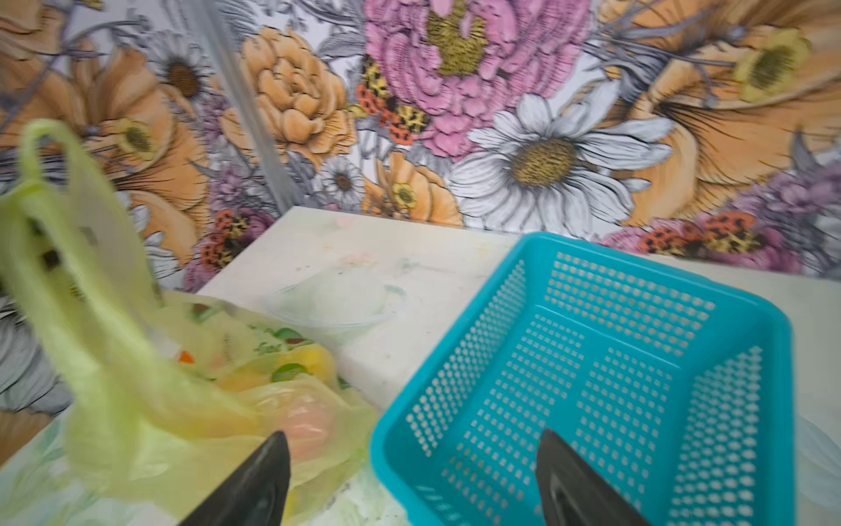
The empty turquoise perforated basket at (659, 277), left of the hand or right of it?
right
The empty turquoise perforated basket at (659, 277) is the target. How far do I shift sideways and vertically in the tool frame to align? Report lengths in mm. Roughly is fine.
292 mm right; 65 mm down
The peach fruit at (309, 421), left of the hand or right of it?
left
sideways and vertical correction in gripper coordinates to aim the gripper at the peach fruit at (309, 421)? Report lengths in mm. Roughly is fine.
93 mm left; 147 mm down
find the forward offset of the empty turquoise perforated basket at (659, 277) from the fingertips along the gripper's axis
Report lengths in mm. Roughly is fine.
242 mm
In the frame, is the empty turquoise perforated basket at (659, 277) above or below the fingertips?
above
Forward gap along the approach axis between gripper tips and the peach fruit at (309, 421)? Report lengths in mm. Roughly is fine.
129 mm
